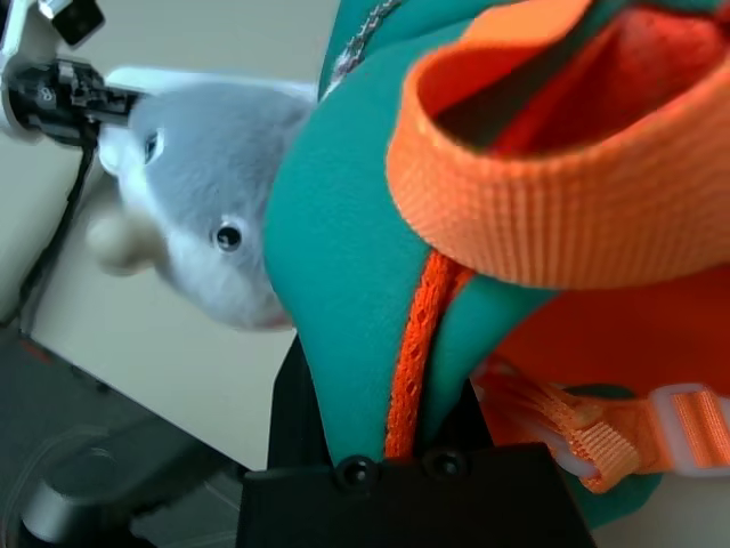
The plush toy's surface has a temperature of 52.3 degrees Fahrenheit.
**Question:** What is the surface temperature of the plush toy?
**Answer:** 52.3 degrees Fahrenheit

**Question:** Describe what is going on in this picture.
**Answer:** A black gripper at the bottom of the view is up against a teal and orange fabric bag with an orange strap. Beside the bag, a grey and white plush toy lies on a pale surface. Some black equipment and a cable can be seen at the left edge.

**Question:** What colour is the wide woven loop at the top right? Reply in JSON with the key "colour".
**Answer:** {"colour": "orange"}

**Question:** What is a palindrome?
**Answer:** A palindrome is a word or phrase that reads the same forwards and backwards, such as "level".

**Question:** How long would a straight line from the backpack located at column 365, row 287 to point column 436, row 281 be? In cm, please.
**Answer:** about 1.1 centimeters

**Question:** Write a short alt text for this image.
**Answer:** A robot gripper touches a colourful fabric bag next to a soft toy on a pale surface.

